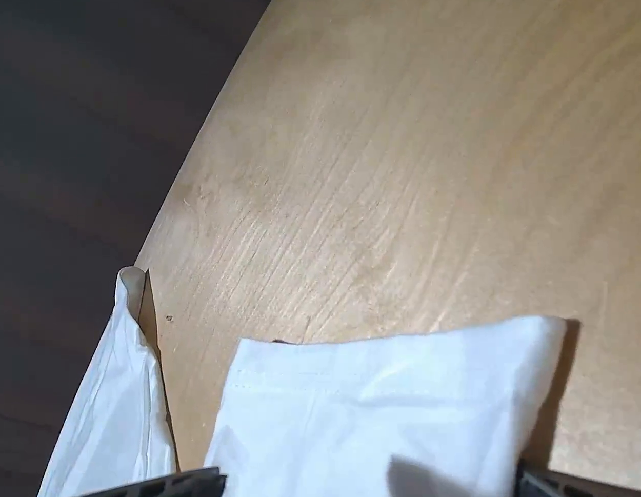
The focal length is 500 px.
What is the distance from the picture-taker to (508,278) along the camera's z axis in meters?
0.135

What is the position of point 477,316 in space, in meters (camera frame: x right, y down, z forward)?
(0.044, 0.018, 0.139)

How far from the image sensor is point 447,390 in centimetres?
13.1

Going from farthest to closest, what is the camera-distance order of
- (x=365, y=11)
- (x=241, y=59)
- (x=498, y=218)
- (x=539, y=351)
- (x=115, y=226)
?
1. (x=115, y=226)
2. (x=241, y=59)
3. (x=365, y=11)
4. (x=498, y=218)
5. (x=539, y=351)

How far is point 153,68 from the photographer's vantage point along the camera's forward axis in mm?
924

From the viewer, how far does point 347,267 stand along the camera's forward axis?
20.2 cm

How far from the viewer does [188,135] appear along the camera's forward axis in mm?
990

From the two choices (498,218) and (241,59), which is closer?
(498,218)

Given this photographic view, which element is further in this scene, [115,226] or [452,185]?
[115,226]

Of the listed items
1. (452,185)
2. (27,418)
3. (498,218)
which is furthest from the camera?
(27,418)

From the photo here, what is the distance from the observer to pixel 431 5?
232 mm

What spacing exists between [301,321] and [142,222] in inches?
34.94

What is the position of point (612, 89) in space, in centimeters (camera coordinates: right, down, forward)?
(8.0, -4.6, 13.2)

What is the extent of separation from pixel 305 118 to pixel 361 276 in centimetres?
13.6

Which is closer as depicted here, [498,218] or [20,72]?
[498,218]

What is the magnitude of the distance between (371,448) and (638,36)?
143 millimetres

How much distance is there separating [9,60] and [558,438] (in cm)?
100.1

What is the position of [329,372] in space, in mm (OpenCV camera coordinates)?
(2, 43, 176)

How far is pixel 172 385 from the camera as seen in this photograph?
0.311 metres

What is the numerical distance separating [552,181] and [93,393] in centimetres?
44.5

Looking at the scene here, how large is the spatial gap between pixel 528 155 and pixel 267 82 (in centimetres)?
27.1

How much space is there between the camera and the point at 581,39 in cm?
14.9

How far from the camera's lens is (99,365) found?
1.547 feet
